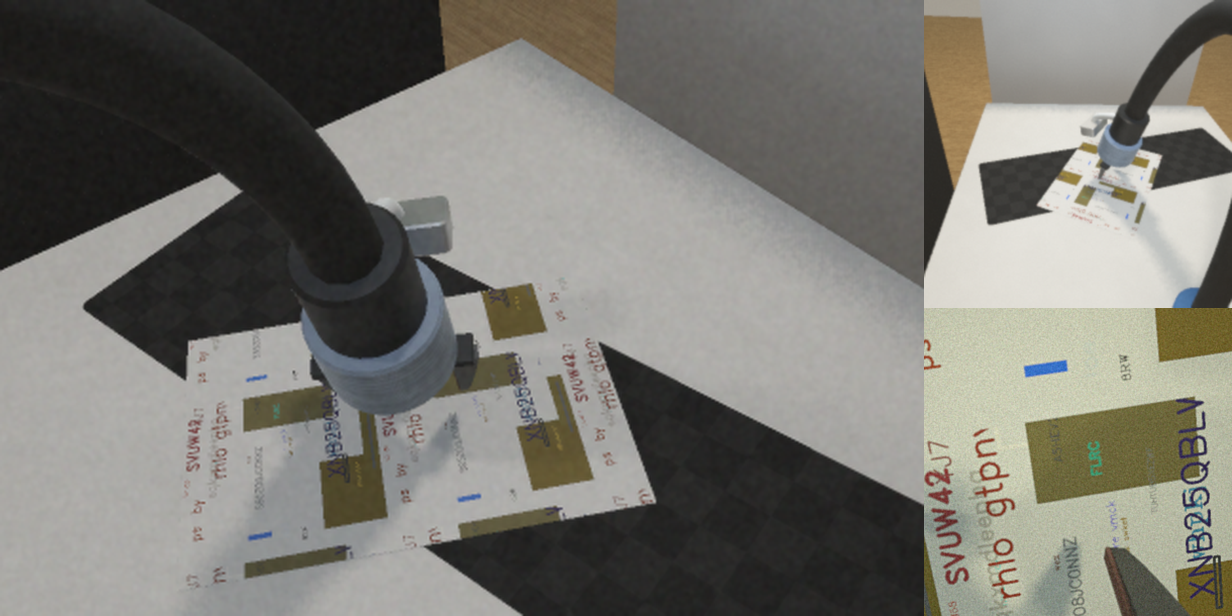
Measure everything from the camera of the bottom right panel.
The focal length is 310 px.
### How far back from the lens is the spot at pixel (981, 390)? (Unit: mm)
101 millimetres

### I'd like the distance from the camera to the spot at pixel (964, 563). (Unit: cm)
11.0 centimetres

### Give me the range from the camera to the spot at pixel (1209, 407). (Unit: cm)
12.1 centimetres

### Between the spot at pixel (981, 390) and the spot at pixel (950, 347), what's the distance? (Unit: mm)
17 millimetres

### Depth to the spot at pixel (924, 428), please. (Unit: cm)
9.8 centimetres

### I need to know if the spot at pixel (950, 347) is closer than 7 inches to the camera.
Yes

